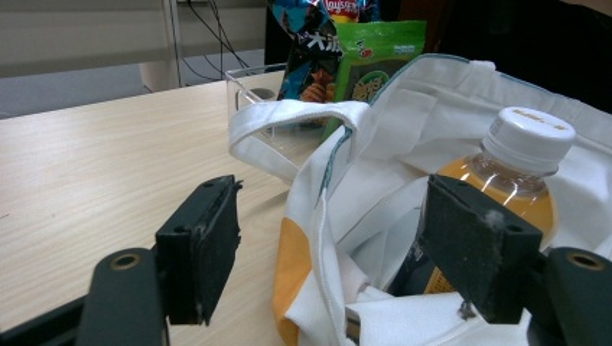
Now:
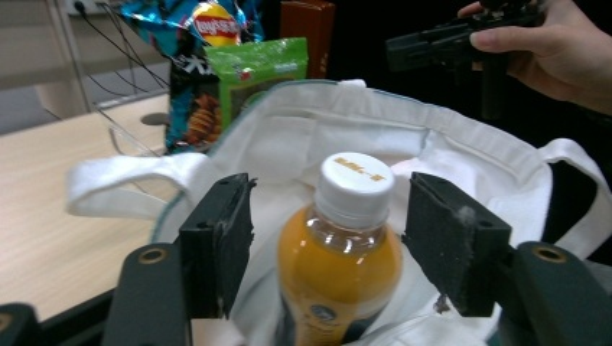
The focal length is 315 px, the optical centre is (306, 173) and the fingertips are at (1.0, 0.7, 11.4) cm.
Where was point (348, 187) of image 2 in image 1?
[533, 131]
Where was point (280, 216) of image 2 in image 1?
[383, 190]
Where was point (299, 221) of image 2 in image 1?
[455, 165]
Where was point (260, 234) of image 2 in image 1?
[364, 202]
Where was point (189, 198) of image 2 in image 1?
[355, 139]
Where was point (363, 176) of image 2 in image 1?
[544, 125]
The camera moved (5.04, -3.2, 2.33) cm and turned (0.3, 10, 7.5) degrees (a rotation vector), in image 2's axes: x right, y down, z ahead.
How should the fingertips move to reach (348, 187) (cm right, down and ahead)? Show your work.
Same point in image 1: (533, 131)
Lens distortion: small
With the camera's turn undone = (533, 131) rotated by (-0.3, -10, -7.5) degrees = (452, 114)
Disparity in x = 452 - 348 = 104 px
Pixels from centre = 452 - 306 = 146 px
Depth = (focal length · move right - pixels from centre · move ahead) / disparity = (315 · 5.04 - 146 · 2.33) / 104 = (1587.6 - 340.18) / 104 = 1247.42 / 104 = 12.0 cm
Right of the camera = (x - centre x) · depth / focal length = (348 - 306) · 12.0 / 315 = 1.6 cm
Down from the camera = (y - centre y) · depth / focal length = (187 - 173) · 12.0 / 315 = 0.5 cm
From the fingertips = (right, down, depth) - fingertips = (1.6, 0.5, 12.0) - (1.0, 0.7, 11.4) = (0.6, -0.2, 0.6) cm
Would the fingertips close on that exact spot? maybe
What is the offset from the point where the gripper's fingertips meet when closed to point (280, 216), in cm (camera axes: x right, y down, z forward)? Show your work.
Same point in image 1: (383, 190)
Lens distortion: small
With the camera's turn undone = (383, 190) rotated by (-0.3, -10, -7.5) degrees = (328, 185)
Disparity in x = 328 - 280 = 48 px
Pixels from centre = 328 - 306 = 22 px
Depth = (focal length · move right - pixels from centre · move ahead) / disparity = (315 · 5.04 - 22 · 2.33) / 48 = (1587.6 - 51.26) / 48 = 1536.34 / 48 = 32.0 cm
Right of the camera = (x - centre x) · depth / focal length = (280 - 306) · 32.0 / 315 = -2.6 cm
Down from the camera = (y - centre y) · depth / focal length = (216 - 173) · 32.0 / 315 = 4.4 cm
From the fingertips = (right, down, depth) - fingertips = (-2.6, 4.4, 32.0) - (1.0, 0.7, 11.4) = (-3.6, 3.7, 20.6) cm
Would the fingertips close on that exact spot? no
